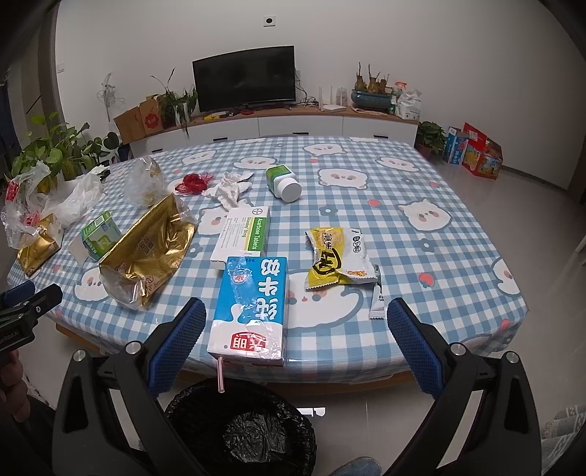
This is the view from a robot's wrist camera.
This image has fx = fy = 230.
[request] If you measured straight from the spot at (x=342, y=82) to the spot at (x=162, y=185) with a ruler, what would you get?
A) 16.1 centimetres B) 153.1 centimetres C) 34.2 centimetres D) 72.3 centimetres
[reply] B)
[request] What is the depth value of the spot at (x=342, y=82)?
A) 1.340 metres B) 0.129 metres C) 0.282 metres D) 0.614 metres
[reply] A)
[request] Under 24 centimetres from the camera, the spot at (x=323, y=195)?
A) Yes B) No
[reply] B)
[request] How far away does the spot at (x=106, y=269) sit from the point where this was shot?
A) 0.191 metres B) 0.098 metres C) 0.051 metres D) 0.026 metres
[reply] A)
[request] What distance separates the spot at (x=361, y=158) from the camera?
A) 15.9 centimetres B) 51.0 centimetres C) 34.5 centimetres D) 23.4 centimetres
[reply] B)
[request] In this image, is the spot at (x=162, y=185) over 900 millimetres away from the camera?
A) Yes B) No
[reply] B)
